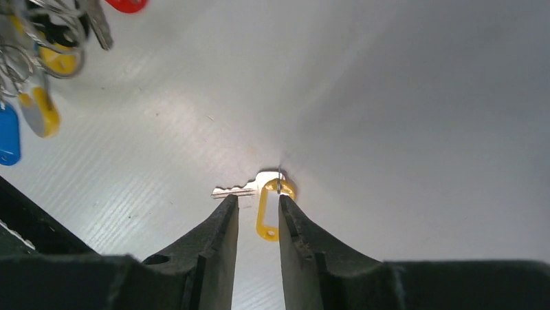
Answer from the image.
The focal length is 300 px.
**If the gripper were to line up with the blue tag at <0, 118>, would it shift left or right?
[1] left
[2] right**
1

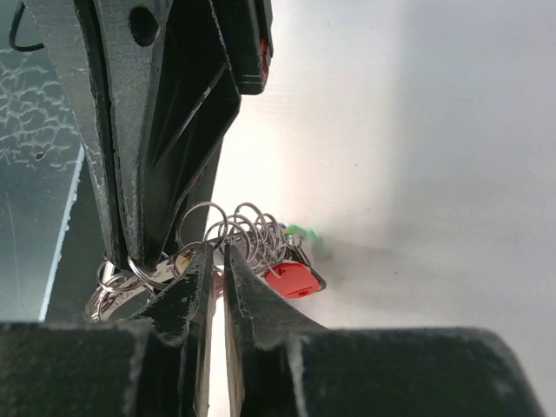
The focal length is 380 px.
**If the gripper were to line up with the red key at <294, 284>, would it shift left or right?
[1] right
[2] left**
1

